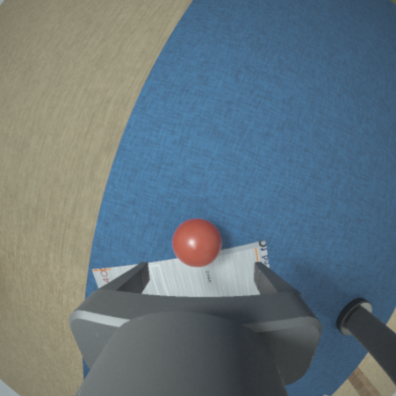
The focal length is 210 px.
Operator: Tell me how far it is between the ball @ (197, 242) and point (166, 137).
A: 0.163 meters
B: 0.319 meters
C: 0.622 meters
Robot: A
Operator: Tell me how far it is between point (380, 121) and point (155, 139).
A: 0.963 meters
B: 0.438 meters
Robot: B
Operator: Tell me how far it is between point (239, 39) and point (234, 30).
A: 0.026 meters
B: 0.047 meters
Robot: A
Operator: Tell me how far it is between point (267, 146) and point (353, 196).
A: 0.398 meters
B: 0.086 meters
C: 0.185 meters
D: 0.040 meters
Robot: C
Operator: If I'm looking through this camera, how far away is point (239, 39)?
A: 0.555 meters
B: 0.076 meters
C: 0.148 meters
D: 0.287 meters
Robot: D
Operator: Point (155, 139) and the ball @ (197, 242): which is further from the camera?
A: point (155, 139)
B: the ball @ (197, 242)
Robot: A
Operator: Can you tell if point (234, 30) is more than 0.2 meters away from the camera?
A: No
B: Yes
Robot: B
